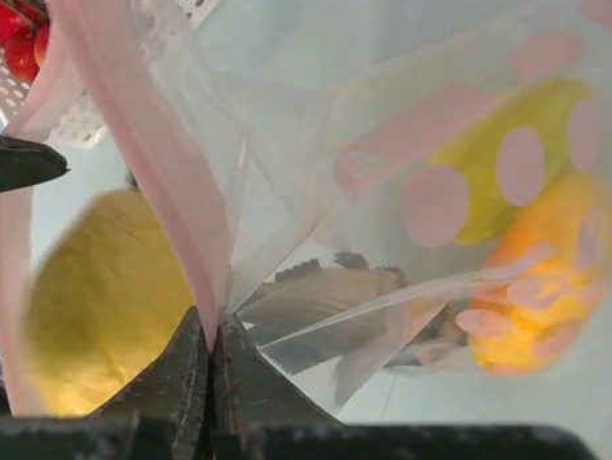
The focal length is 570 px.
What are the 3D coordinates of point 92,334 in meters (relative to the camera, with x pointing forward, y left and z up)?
(0.165, 0.065, -0.032)

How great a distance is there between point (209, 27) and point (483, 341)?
0.308 metres

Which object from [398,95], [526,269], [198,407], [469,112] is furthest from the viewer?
[398,95]

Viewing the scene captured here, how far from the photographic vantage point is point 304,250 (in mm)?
380

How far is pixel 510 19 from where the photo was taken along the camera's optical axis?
1.229 feet

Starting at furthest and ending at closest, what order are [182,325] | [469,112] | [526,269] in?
[469,112] → [526,269] → [182,325]

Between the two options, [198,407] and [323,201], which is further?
[323,201]

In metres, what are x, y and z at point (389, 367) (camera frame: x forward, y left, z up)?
(0.391, -0.054, -0.092)

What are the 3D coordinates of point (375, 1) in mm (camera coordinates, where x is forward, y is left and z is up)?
(407, -45, 155)

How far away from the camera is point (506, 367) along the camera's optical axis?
0.366 metres

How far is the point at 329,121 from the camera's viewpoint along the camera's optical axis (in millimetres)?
410

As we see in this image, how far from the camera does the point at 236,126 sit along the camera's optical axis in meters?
0.422

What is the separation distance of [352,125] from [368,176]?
4.0 cm

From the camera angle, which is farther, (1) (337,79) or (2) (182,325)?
(1) (337,79)

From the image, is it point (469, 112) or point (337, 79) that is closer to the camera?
point (469, 112)

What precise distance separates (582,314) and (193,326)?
0.292m

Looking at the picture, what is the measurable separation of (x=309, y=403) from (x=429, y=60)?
0.344 m

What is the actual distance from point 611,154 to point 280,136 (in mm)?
200

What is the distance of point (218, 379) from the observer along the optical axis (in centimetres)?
9.4

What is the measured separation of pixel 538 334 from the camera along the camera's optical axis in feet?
1.142

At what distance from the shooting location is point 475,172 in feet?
1.152

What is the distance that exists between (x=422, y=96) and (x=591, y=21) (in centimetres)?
9.8

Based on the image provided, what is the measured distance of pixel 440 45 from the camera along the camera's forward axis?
389 mm
